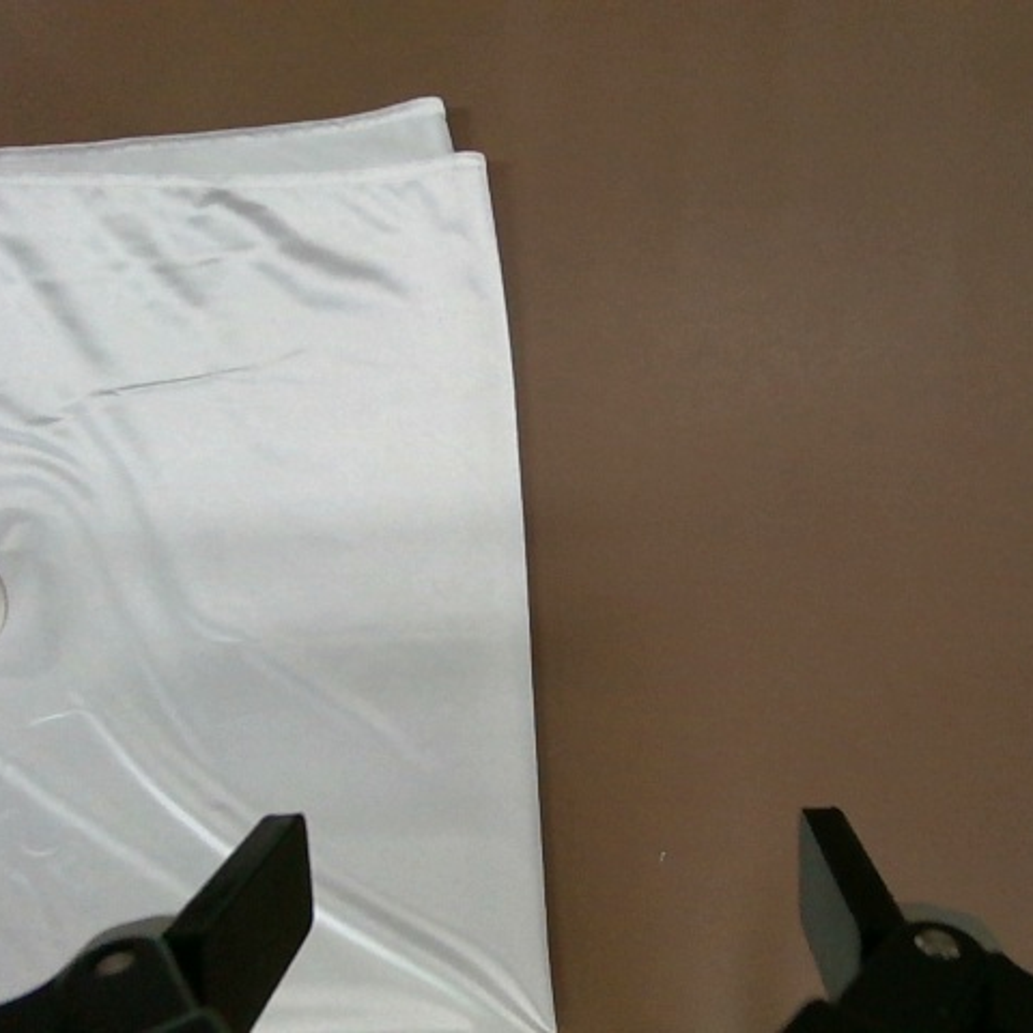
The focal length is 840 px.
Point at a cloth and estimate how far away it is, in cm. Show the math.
Location: (216, 407)
Endpoints: (10, 594), (523, 563)
Span in pixels = √((523 − 10)² + (594 − 563)²) = 514 px
Physical span ≈ 39.1 cm
Depth = focal length × physical span / span in pixels = 840 × 39.1 / 514 = 63.9 cm
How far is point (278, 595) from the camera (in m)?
0.622
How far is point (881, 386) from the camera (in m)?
0.598
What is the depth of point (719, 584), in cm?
61.8
